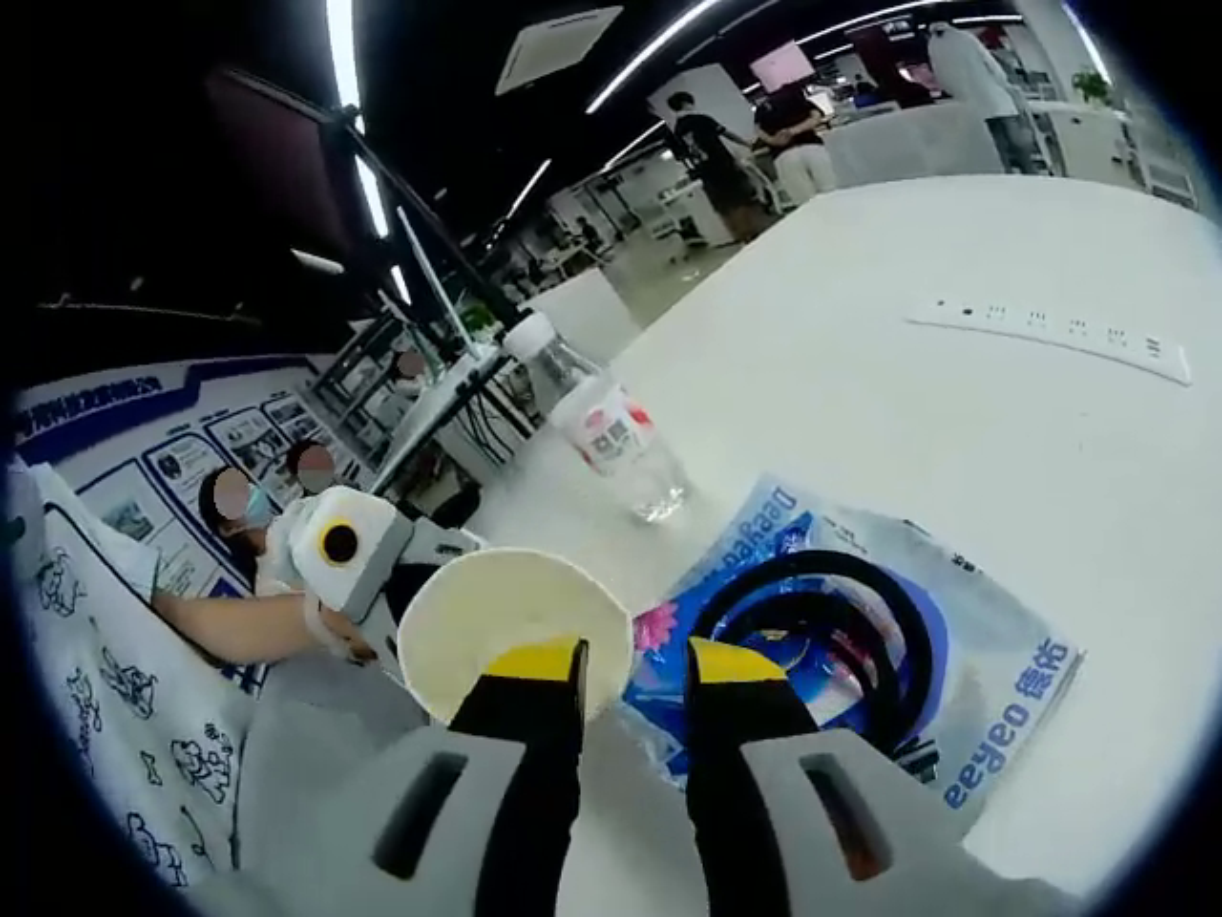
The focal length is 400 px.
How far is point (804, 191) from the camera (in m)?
1.984
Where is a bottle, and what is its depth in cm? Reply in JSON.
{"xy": [587, 405], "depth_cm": 25.0}
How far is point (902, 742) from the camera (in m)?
0.100
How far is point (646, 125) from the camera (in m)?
3.632
